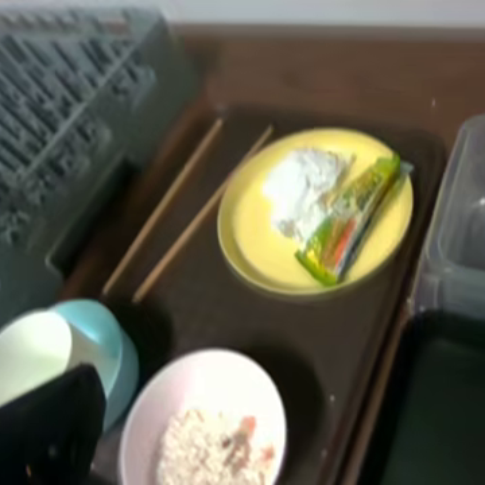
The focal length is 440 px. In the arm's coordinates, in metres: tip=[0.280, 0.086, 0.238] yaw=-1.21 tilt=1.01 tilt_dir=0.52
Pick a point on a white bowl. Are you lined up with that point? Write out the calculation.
White bowl: pixel (213, 381)
Spot straight below the gripper: (399, 477)
Gap right in the image ≈ -0.133 m
Gap up in the image ≈ 0.065 m
Image right, in the arm's axes = (cos(yaw), sin(yaw)) = (cos(-1.21), sin(-1.21)) = (0.353, -0.936)
Image up, in the arm's axes = (-sin(yaw), cos(yaw)) = (0.936, 0.353)
Move = gap right × image right + gap up × image up = -0.133 × (0.353, -0.936) + 0.065 × (0.936, 0.353) = (0.014, 0.147) m
New position = tip + move = (0.280, 0.086) + (0.014, 0.147) = (0.294, 0.233) m
Length of the move = √(0.014² + 0.147²) = 0.148 m
Lined up (within 0.02 m)? 0.148 ≥ 0.02, so no
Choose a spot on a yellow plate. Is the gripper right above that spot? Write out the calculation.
Yellow plate: pixel (257, 249)
Spot straight below the gripper: (399, 477)
Gap right in the image ≈ -0.113 m
Gap up in the image ≈ 0.193 m
Image right, in the arm's axes = (cos(yaw), sin(yaw)) = (cos(-1.21), sin(-1.21)) = (0.353, -0.936)
Image up, in the arm's axes = (-sin(yaw), cos(yaw)) = (0.936, 0.353)
Move = gap right × image right + gap up × image up = -0.113 × (0.353, -0.936) + 0.193 × (0.936, 0.353) = (0.141, 0.174) m
New position = tip + move = (0.280, 0.086) + (0.141, 0.174) = (0.421, 0.260) m
Length of the move = √(0.141² + 0.174²) = 0.224 m
Lined up (within 0.02 m)? 0.224 ≥ 0.02, so no
